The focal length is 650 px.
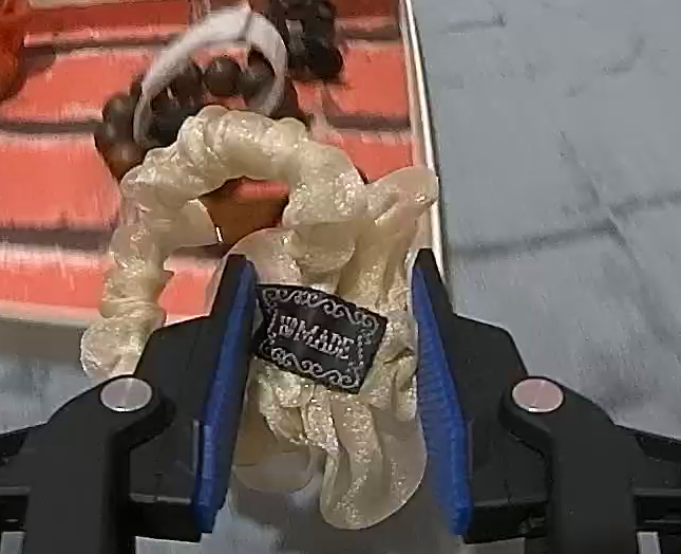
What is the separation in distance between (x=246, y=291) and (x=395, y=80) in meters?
0.236

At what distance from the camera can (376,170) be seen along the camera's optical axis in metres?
0.276

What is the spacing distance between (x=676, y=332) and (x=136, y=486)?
19.9 centimetres

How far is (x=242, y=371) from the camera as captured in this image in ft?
0.308

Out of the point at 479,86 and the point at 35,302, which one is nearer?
the point at 35,302

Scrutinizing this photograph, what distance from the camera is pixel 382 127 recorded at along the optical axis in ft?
0.962

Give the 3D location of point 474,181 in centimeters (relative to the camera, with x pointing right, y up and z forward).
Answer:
(5.7, 3.9, 27.2)

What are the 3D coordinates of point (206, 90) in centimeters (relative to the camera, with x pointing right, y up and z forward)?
(-6.6, 9.0, 30.7)

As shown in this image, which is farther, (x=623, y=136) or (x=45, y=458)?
(x=623, y=136)

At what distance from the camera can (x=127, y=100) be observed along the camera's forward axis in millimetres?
288

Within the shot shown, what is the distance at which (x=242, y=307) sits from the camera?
102mm

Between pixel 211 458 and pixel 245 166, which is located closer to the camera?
pixel 211 458

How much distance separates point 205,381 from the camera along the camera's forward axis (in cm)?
8.7

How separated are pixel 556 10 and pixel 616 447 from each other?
0.355 meters

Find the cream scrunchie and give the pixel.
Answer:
[259, 202]

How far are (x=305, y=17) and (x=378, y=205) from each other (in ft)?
0.672

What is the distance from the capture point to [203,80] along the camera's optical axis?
1.000ft

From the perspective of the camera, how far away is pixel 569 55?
33.0cm
